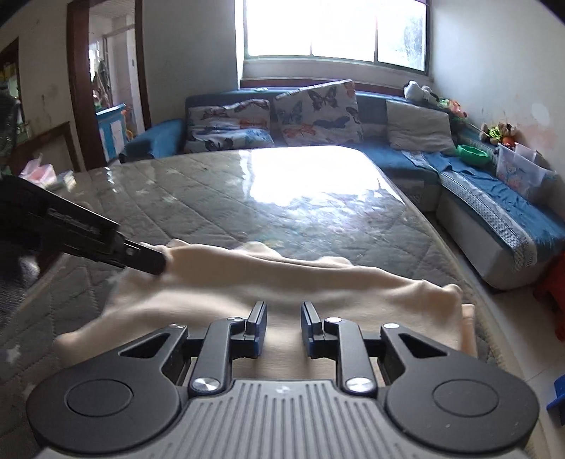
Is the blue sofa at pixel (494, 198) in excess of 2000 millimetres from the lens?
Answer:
No
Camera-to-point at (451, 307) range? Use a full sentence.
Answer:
From the look of it, the point at (451, 307) is 164 millimetres from the camera.
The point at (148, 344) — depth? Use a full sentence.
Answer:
The depth of the point at (148, 344) is 73 millimetres.
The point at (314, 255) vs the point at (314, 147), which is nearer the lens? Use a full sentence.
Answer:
The nearer to the camera, of the point at (314, 255) and the point at (314, 147), is the point at (314, 255).
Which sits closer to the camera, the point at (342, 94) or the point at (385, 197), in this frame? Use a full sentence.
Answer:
Comparing the point at (342, 94) and the point at (385, 197), the smaller distance from the camera belongs to the point at (385, 197).
